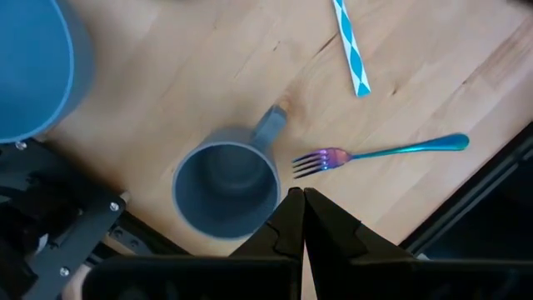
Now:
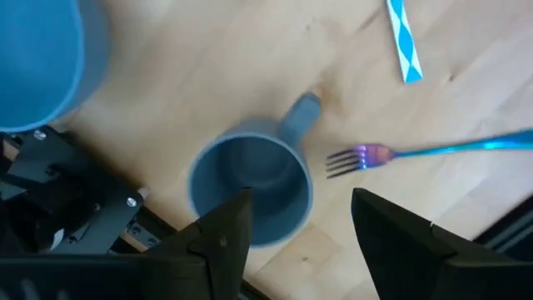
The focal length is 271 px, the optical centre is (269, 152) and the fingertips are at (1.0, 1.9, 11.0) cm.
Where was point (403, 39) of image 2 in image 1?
[354, 59]
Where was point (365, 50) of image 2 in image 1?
[323, 68]
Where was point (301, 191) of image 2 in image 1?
[271, 191]
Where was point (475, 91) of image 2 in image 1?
[414, 103]
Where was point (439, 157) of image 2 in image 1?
[387, 158]
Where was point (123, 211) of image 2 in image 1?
[106, 215]
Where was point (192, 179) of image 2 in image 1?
[175, 184]
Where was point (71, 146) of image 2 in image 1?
[52, 154]
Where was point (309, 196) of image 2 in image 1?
[277, 196]
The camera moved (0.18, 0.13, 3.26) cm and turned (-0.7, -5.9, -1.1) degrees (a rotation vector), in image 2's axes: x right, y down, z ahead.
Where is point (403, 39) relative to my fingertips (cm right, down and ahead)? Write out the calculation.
Same point in image 1: (354, 59)
Lens distortion: small
Corrected for the turn = (354, 59) rotated by (0.7, 5.9, 1.1) degrees = (388, 54)
Disparity in x = 388 − 403 = -15 px
Pixels from centre = 388 − 269 = 119 px
Depth = (focal length × move right − pixels from centre × move ahead) ÷ disparity = (271 × 0.18 − 119 × 3.26) ÷ (-15) = (48.78 − 387.94) ÷ (-15) = -339.16 ÷ (-15) = 22.6 cm
Right of the camera ≈ 11.4 cm
Down from the camera ≈ -9.6 cm
Offset = (right, down, depth) − fingertips = (11.4, -9.6, 22.6) − (1.0, 1.9, 11.0) = (10.4, -11.5, 11.6) cm
Between the fingers? no
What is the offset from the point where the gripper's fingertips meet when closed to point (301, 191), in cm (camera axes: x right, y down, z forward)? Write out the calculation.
Same point in image 1: (271, 191)
Lens distortion: small
Corrected for the turn = (271, 191) rotated by (0.7, 5.9, 1.1) degrees = (298, 188)
Disparity in x = 298 − 301 = -3 px, too small to triangulate
Estimated depth ≈ 21.7 cm
Right of the camera = (x − centre x) × depth ÷ focal length = (301 − 269) × 21.7 ÷ 271 = 2.6 cm
Down from the camera = (y − centre y) × depth ÷ focal length = (191 − 152) × 21.7 ÷ 271 = 3.1 cm
Offset = (right, down, depth) − fingertips = (2.6, 3.1, 21.7) − (1.0, 1.9, 11.0) = (1.6, 1.2, 10.7) cm
Between the fingers? no
